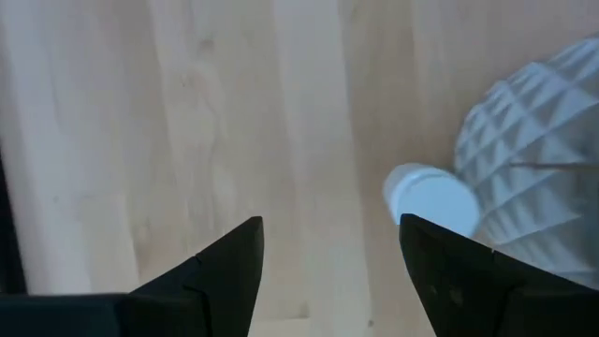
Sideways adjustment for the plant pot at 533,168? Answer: right: 7.6 centimetres
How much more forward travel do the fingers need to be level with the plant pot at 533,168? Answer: 0.9 centimetres
